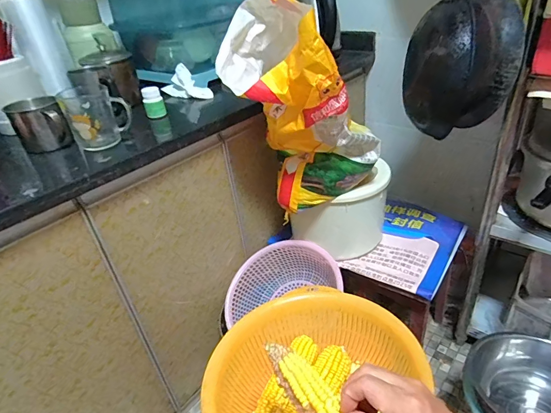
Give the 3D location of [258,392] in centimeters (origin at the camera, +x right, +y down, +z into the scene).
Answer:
(-2.6, 29.6, 60.0)

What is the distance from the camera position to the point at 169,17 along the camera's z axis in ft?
3.483

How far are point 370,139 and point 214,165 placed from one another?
1.217 feet

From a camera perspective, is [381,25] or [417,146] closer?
[381,25]

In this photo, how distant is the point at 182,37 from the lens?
1.075 metres

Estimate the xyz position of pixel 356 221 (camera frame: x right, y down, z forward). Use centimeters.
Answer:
(24.4, 4.5, 110.9)

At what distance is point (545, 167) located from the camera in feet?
2.654

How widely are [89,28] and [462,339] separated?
139.3 centimetres

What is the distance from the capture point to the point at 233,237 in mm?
1049

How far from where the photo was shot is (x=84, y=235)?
729 mm

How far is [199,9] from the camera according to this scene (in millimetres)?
1081

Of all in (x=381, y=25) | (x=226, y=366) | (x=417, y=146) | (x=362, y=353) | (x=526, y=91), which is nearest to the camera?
(x=226, y=366)

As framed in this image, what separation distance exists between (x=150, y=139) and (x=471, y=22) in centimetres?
69.7

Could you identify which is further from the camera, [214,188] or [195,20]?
[195,20]

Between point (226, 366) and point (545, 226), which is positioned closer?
point (226, 366)

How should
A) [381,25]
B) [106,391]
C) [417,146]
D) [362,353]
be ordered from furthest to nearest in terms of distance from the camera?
[417,146]
[381,25]
[106,391]
[362,353]

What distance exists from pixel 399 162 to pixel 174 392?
1.092 meters

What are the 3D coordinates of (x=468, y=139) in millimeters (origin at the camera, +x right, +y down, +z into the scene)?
(674, -234, 1269)

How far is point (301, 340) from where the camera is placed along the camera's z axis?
63.4 centimetres

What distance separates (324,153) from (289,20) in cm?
29.3

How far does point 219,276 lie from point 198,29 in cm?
70.6

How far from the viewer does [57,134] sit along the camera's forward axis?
0.761m

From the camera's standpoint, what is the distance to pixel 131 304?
2.760 ft
